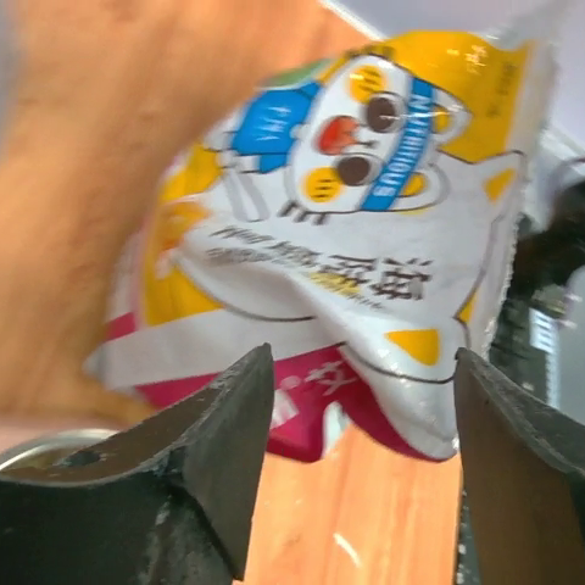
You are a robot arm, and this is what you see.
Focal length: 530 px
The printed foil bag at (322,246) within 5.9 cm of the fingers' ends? No.
